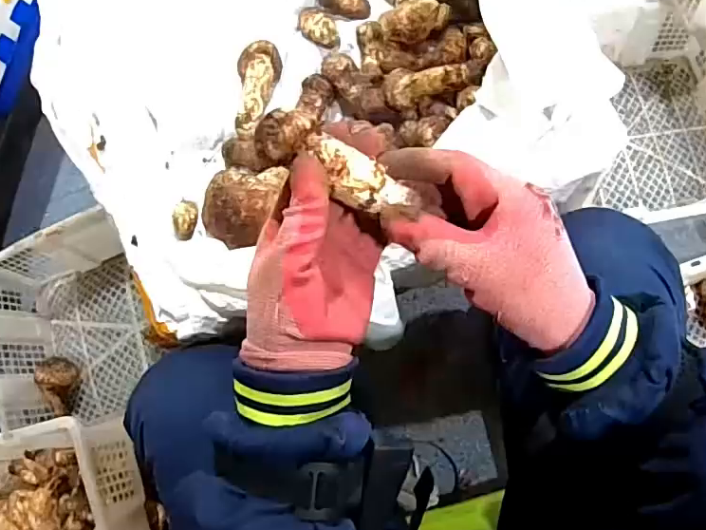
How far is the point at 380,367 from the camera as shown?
890mm

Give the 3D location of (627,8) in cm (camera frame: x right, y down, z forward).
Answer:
(43.1, -40.0, 77.2)

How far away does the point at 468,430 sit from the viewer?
0.864m

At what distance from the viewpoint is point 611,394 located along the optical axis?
289 millimetres

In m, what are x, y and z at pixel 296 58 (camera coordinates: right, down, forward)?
(-0.059, -0.231, 0.624)

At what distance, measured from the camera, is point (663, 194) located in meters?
0.883

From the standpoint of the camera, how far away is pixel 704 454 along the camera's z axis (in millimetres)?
272

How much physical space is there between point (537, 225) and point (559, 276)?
29mm

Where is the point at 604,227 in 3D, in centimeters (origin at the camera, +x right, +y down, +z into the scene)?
(19.3, -3.1, 41.8)

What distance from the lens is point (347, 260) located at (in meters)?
0.367

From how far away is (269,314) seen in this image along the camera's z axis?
317 mm

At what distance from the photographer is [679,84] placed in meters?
0.905

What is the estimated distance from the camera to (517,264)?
0.296 m
